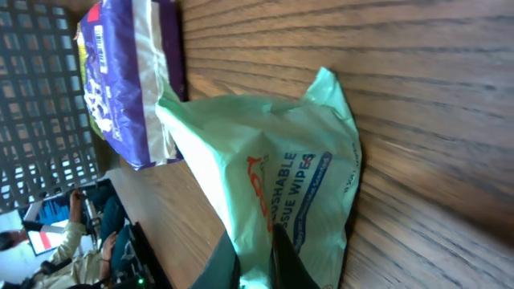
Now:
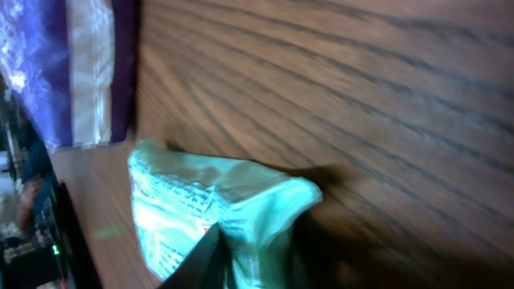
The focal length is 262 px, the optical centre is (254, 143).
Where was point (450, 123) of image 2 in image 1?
[417, 35]
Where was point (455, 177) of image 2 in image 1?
[433, 71]
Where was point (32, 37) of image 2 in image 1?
[114, 86]
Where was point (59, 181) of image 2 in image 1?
[133, 222]
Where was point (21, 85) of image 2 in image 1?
[107, 129]
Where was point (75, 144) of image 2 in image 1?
[151, 163]
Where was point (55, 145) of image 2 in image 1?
[137, 167]
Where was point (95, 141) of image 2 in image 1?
[165, 158]
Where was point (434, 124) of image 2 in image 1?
[407, 41]
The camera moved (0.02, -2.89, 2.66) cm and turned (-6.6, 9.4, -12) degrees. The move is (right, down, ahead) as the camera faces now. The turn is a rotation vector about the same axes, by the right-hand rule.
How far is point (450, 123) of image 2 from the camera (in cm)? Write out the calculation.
In image 1: (417, 35)
Lens distortion: small
Without the rotation = (417, 35) rotated by (6.6, -9.4, 12) degrees = (389, 41)
Shift in y = 41 - 123 = -82 px
Pixels from centre = 41 - 143 = -102 px
Depth = (focal length × move down - pixels from centre × move ahead) / shift = (262 × (-2.89) - (-102) × 2.66) / (-82) = (-757.18 - (-271.32)) / (-82) = -485.86 / (-82) = 5.9 cm
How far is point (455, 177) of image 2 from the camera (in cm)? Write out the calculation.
In image 1: (433, 71)
Lens distortion: small
Without the rotation = (433, 71) rotated by (6.6, -9.4, 12) degrees = (393, 79)
Shift in y = 79 - 177 = -98 px
Pixels from centre = 79 - 143 = -64 px
Depth = (focal length × move down - pixels from centre × move ahead) / shift = (262 × (-2.89) - (-64) × 2.66) / (-98) = (-757.18 - (-170.24)) / (-98) = -586.94 / (-98) = 6.0 cm
